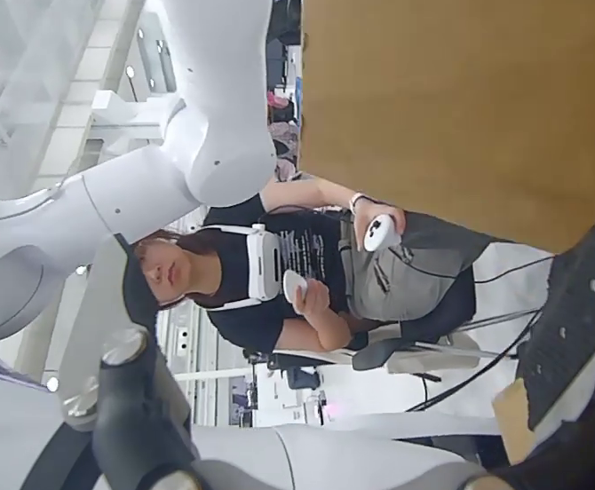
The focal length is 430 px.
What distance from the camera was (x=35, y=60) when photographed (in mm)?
5004

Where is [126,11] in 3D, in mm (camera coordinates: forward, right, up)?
(5616, -2297, 3087)

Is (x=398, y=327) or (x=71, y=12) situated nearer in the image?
(x=398, y=327)

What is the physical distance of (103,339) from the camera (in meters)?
0.095

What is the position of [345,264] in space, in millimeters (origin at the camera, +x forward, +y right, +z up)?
(1001, 103, -48)

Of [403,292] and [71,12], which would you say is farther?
[71,12]

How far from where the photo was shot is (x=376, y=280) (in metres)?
0.941

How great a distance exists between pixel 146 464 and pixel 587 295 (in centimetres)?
8.5

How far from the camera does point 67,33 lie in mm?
5376

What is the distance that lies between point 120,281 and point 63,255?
16.17 inches

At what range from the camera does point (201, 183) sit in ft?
1.406

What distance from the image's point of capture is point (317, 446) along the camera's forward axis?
1.354ft

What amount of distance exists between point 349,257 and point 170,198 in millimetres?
596

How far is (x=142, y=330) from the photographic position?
9.3cm

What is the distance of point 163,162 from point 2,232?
16.1 cm

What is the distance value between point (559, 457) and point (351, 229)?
0.941m

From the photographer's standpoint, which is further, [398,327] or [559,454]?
[398,327]

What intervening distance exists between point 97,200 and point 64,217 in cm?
3.5

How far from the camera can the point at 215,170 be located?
42.1cm

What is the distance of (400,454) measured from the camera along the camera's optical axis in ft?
1.339

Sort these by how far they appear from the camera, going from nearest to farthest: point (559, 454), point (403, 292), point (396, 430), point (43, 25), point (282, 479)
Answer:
point (559, 454)
point (282, 479)
point (396, 430)
point (403, 292)
point (43, 25)

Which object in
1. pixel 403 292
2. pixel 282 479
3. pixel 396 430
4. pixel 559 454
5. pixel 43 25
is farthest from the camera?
pixel 43 25

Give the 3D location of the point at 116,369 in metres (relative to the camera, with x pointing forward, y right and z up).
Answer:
(0.085, -0.034, -0.023)
